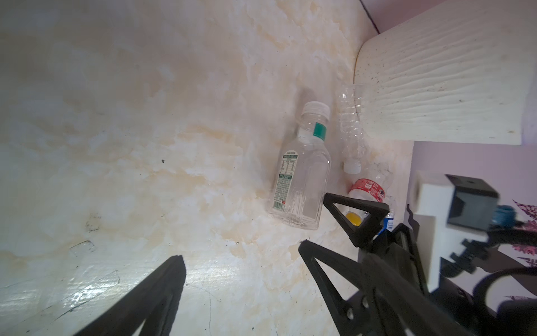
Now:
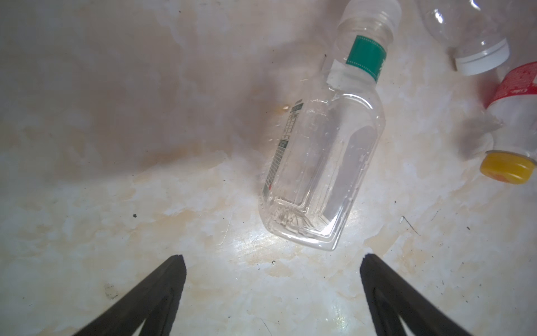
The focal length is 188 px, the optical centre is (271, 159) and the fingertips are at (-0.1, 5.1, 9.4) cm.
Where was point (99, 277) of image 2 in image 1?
[93, 203]
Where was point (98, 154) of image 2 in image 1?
[164, 102]
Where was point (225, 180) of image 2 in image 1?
[235, 168]
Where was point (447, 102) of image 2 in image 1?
[337, 183]
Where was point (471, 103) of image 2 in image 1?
[344, 187]
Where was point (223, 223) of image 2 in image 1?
[220, 198]
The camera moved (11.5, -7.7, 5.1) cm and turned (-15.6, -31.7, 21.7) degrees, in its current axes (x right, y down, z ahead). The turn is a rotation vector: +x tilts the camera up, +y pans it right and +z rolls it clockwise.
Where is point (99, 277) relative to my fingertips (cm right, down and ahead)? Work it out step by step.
Match in image 1: (93, 203)
Lens distortion: small
Without the rotation = (93, 203) rotated by (15.6, 31.7, -21.7) degrees = (245, 175)
Shift in x = 245 - 99 = 146 px
Pixels from centre = 245 - 271 = -26 px
Depth = (focal length * move right - pixels from centre * move ahead) / shift = (188 * 11.5 - (-26) * 5.1) / 146 = (2162 - (-132.6)) / 146 = 2294.6 / 146 = 15.7 cm
Right of the camera ~ -14.4 cm
Down from the camera ~ 9.2 cm
Offset = (right, down, depth) - fingertips = (-14.4, 9.2, 15.7) - (-0.1, 5.1, 9.4) = (-14.3, 4.1, 6.3) cm
Between the fingers? no
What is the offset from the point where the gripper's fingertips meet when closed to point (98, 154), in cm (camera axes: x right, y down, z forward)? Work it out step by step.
Match in image 1: (164, 102)
Lens distortion: small
Without the rotation = (164, 102) rotated by (15.6, 31.7, -21.7) degrees = (251, 79)
Shift in x = 251 - 98 = 153 px
Pixels from centre = 251 - 271 = -20 px
Depth = (focal length * move right - pixels from centre * move ahead) / shift = (188 * 11.5 - (-20) * 5.1) / 153 = (2162 - (-102)) / 153 = 2264 / 153 = 14.8 cm
Right of the camera = (x - centre x) * depth / focal length = (98 - 271) * 14.8 / 188 = -13.6 cm
Down from the camera = (y - centre y) * depth / focal length = (154 - 159) * 14.8 / 188 = -0.4 cm
Offset = (right, down, depth) - fingertips = (-13.6, -0.4, 14.8) - (-0.1, 5.1, 9.4) = (-13.5, -5.5, 5.4) cm
Between the fingers? no
